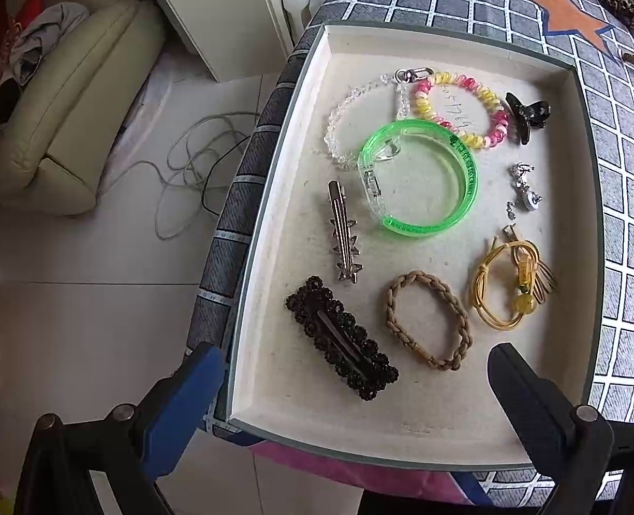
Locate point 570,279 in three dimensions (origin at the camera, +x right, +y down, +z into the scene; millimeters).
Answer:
(168, 16, 164)

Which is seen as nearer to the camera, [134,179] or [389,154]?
[389,154]

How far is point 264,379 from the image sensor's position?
0.644 feet

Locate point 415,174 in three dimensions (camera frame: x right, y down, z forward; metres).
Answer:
(0.064, -0.055, 0.198)

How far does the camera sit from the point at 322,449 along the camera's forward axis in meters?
0.154

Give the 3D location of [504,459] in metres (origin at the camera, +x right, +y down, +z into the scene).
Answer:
(0.107, 0.123, 0.137)

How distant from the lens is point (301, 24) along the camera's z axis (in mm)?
816

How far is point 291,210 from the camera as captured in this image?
0.699 feet

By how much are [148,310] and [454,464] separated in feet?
3.019

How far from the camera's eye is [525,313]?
163mm

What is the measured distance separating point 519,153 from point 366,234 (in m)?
0.128

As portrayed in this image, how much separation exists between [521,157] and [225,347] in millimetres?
247

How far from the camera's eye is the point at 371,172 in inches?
7.40

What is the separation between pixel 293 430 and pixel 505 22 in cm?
39.7

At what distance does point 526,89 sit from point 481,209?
0.415 ft

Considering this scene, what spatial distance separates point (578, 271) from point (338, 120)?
7.87 inches

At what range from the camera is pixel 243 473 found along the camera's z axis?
2.379ft

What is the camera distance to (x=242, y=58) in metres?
0.849

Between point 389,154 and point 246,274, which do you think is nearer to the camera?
point 246,274

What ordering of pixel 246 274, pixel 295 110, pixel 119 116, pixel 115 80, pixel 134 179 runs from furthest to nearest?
1. pixel 134 179
2. pixel 119 116
3. pixel 115 80
4. pixel 295 110
5. pixel 246 274

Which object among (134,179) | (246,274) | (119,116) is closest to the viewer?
(246,274)

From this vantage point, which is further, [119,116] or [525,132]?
[119,116]

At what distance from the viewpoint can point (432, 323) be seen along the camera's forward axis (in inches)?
7.12
